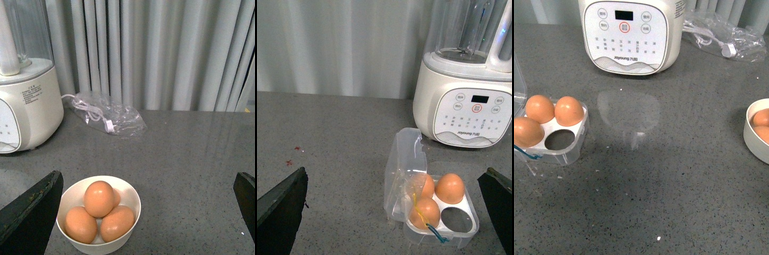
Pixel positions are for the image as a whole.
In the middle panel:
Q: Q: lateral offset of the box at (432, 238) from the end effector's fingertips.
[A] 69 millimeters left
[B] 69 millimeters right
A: B
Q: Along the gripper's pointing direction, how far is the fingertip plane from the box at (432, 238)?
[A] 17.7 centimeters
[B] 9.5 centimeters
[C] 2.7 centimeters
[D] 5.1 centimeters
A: B
